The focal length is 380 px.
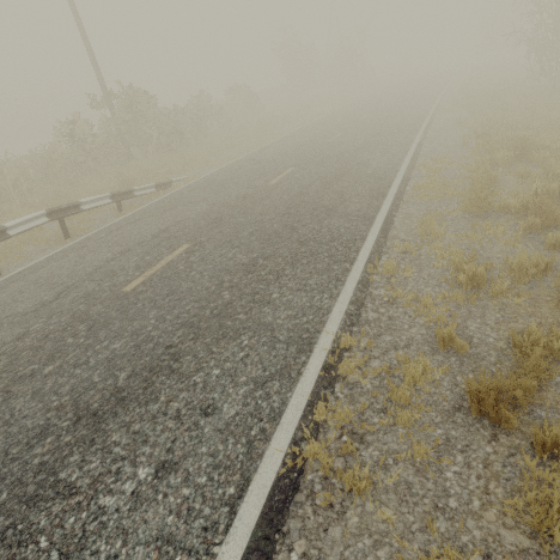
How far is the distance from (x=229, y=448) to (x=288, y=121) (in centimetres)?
2449

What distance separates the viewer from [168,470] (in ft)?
11.5

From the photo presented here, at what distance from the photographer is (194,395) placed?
4.23 m

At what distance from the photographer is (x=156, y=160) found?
60.3 ft

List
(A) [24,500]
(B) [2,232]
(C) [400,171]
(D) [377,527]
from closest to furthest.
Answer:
(D) [377,527] < (A) [24,500] < (B) [2,232] < (C) [400,171]

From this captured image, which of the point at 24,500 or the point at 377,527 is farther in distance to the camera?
the point at 24,500

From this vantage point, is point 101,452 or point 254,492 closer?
point 254,492

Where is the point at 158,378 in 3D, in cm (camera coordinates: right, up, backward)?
(-134, -109, -456)

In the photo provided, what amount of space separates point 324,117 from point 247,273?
20.4 metres

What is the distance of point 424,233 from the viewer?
6729 mm

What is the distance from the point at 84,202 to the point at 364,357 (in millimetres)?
9293

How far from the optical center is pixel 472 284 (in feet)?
17.2

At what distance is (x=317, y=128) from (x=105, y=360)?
58.0 ft

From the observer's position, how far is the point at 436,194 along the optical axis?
347 inches

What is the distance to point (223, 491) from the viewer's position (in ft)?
10.7

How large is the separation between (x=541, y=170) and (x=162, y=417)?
33.9 feet

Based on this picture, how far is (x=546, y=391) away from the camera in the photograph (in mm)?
3562

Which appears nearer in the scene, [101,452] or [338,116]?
[101,452]

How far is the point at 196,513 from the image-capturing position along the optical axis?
3155 millimetres

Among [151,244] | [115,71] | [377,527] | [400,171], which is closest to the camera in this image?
[377,527]

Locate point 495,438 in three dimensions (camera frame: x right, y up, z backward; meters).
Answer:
(1.91, -1.39, -3.28)

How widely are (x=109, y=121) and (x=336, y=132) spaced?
10546mm

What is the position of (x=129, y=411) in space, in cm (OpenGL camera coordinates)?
(-151, -133, -421)
